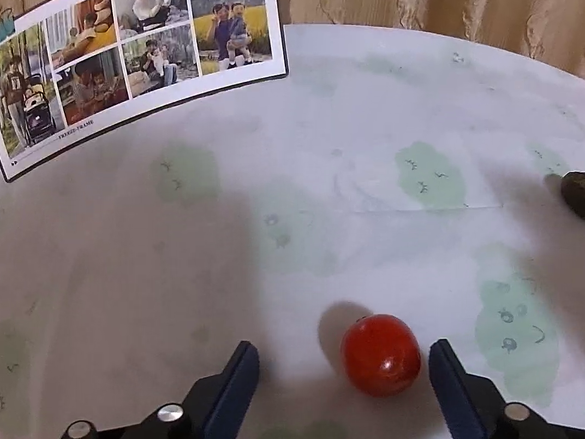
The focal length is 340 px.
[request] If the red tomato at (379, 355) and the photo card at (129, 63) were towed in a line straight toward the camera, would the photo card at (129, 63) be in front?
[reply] no
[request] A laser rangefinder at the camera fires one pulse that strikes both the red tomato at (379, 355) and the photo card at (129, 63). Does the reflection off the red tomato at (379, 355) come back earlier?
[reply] yes
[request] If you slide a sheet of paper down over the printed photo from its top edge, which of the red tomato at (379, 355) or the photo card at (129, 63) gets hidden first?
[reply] the photo card
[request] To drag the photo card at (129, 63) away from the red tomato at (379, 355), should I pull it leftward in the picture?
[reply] yes
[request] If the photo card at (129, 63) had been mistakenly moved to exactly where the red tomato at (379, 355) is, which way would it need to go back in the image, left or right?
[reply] left
